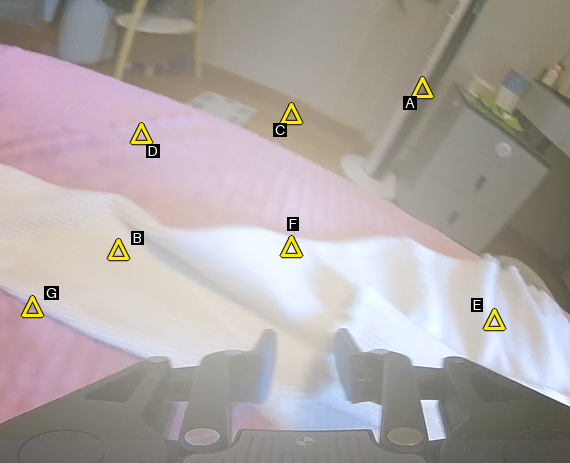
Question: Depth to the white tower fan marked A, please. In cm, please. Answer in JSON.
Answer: {"result_cm": 109.3}

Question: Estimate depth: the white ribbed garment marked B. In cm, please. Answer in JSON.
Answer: {"result_cm": 18.8}

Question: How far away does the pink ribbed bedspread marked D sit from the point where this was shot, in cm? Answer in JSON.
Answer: {"result_cm": 27.8}

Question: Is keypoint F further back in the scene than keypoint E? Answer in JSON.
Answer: {"result": false}

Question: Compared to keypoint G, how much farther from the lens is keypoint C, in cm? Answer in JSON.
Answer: {"result_cm": 145.0}

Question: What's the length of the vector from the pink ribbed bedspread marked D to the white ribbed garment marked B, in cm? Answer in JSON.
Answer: {"result_cm": 13.5}

